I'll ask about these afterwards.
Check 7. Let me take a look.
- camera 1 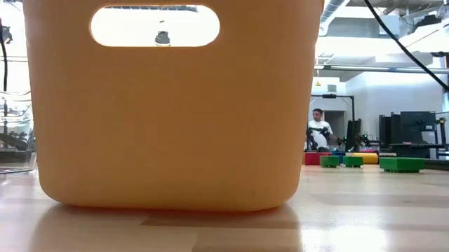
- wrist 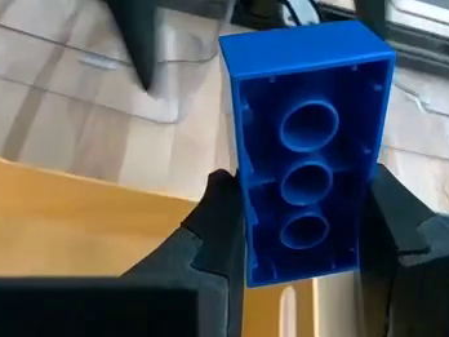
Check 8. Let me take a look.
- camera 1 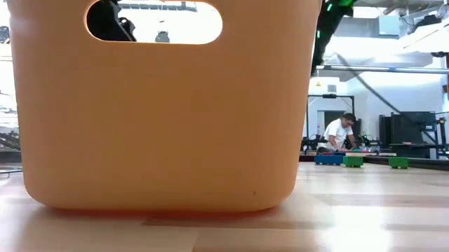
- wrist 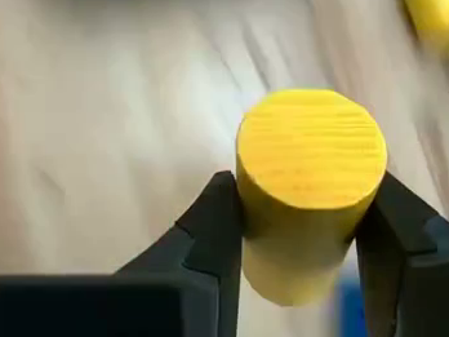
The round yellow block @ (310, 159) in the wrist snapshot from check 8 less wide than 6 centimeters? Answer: Yes
